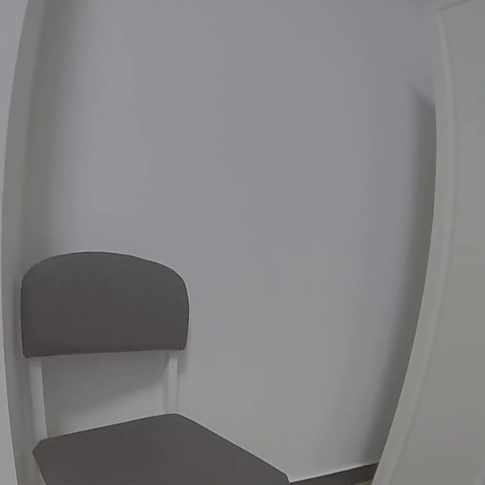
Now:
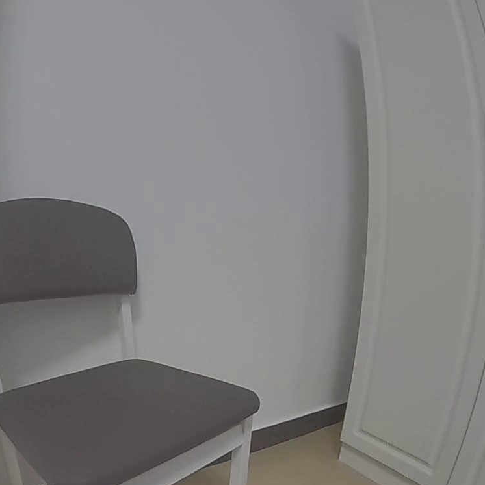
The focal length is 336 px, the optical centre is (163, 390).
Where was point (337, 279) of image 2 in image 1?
[383, 344]
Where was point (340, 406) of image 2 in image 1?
[369, 468]
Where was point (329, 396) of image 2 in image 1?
[359, 457]
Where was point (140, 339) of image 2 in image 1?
[182, 392]
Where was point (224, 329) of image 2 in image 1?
[265, 388]
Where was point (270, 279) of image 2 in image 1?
[317, 341]
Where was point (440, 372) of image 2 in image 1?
[470, 461]
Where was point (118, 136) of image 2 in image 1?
[184, 189]
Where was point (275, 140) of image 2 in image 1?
[340, 200]
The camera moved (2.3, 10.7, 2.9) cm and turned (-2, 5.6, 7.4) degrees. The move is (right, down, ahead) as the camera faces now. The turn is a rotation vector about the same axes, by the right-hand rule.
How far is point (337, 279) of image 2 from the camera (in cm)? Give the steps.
Match in image 1: (383, 344)
Lens distortion: too large to triangulate
Depth ~ 113.7 cm
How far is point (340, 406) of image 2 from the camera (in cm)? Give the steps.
Match in image 1: (369, 468)
Lens distortion: too large to triangulate
Depth ~ 138.6 cm
